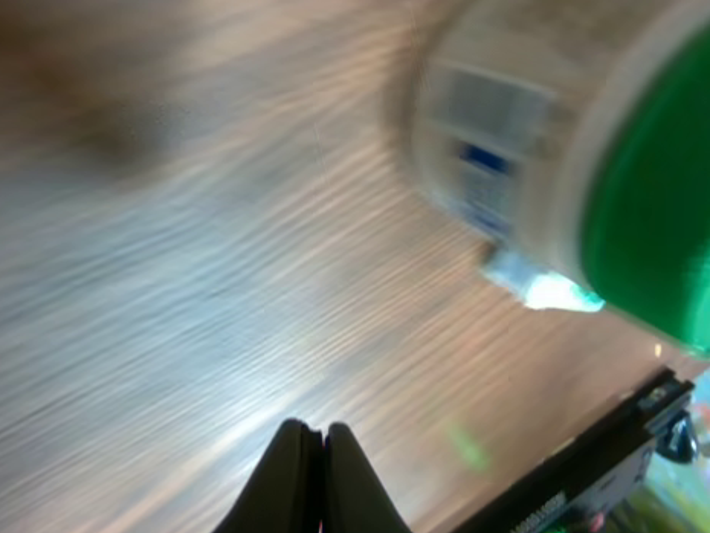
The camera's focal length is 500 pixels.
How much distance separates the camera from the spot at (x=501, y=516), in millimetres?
320 millimetres

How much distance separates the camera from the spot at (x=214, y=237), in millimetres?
126 millimetres

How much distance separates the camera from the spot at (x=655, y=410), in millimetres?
359 millimetres

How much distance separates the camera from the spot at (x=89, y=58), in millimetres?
92 millimetres

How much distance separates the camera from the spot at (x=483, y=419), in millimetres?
259 millimetres

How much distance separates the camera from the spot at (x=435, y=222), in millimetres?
167 millimetres

